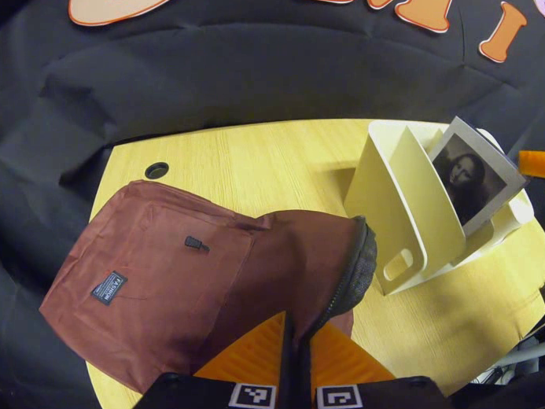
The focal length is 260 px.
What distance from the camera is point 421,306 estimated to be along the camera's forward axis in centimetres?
35.0

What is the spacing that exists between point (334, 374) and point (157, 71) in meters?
0.55

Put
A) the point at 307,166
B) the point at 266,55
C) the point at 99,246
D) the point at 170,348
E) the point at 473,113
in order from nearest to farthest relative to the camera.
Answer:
1. the point at 170,348
2. the point at 99,246
3. the point at 266,55
4. the point at 307,166
5. the point at 473,113

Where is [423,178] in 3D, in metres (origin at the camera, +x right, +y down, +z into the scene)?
(0.232, -0.048, 0.337)

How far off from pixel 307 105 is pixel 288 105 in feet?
0.17

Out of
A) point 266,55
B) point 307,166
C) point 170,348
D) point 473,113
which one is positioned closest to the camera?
point 170,348

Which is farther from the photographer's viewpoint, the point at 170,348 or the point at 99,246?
the point at 99,246

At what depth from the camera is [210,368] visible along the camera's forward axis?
0.258 ft

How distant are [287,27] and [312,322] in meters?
0.52

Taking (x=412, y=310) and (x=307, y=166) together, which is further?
(x=307, y=166)

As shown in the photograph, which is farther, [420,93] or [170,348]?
[420,93]

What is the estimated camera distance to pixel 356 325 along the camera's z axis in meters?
0.34

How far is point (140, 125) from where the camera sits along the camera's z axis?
0.51 m

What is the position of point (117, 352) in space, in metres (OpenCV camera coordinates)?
(-0.199, 0.202, 0.215)

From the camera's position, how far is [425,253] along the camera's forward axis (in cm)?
26.5

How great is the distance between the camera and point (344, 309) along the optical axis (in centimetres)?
12.1

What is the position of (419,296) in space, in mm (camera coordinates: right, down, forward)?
(259, 183, 363)

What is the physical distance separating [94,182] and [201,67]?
381mm

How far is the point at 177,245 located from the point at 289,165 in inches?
12.45

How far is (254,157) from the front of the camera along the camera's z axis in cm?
55.9

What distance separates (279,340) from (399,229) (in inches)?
10.83

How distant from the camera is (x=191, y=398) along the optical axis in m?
0.05

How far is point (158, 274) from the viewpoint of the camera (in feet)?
1.01
